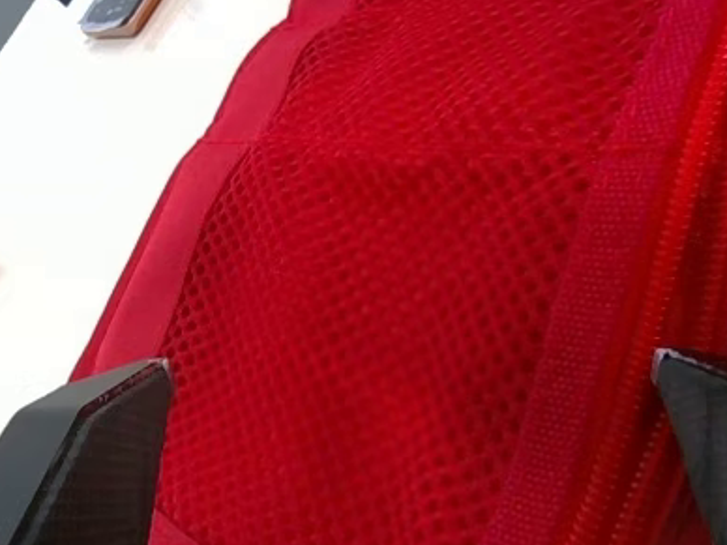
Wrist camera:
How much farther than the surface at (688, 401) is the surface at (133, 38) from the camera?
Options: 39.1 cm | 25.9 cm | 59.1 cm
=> 25.9 cm
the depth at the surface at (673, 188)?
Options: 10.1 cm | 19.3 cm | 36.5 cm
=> 10.1 cm
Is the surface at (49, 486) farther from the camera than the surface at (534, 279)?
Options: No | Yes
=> No
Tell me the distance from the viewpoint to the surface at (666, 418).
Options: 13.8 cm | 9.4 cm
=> 9.4 cm
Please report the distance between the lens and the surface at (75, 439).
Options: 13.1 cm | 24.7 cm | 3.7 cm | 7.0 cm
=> 7.0 cm
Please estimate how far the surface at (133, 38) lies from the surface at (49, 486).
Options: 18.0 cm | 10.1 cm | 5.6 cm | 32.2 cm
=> 32.2 cm
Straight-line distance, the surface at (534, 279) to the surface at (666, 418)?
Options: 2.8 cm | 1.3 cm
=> 2.8 cm
